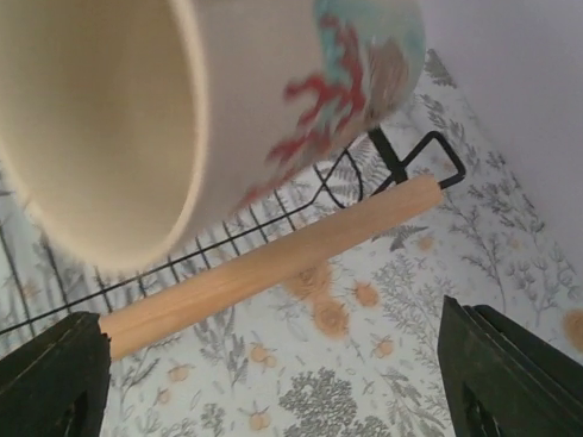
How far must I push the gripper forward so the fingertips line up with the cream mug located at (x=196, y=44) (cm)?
The cream mug located at (x=196, y=44): 1.8 centimetres.

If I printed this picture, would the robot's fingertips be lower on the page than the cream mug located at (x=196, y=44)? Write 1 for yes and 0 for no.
1.

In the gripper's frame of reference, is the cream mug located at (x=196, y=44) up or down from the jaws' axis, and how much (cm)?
You'd move 5.1 centimetres up.

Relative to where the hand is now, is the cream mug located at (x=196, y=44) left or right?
I'm going with left.

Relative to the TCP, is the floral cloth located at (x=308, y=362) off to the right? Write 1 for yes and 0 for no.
1

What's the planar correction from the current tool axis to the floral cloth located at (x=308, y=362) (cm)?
You'd move 1.9 centimetres right and 24.9 centimetres down.

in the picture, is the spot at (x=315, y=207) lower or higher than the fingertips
In the picture, the spot at (x=315, y=207) appears higher than the fingertips.

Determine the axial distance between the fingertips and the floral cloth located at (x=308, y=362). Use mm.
224 millimetres ahead.

